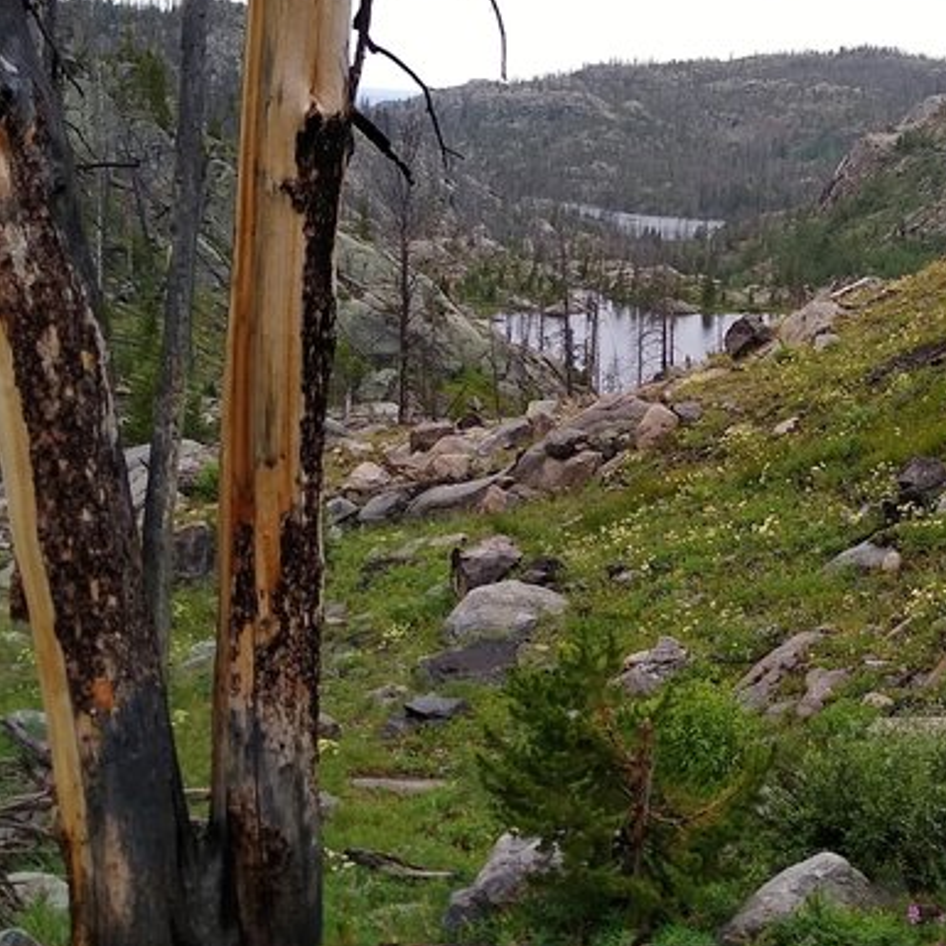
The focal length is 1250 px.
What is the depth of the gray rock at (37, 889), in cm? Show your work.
Edges: (7, 886), (69, 894)
Actual size: about 27.8 cm
Apparent size = sqrt((69 - 7)^2 + (894 - 886)^2) = 63 px
Distance from the camera = focal length * actual size / apparent size = 1250 * 27.8 / 63 = 551.6 cm
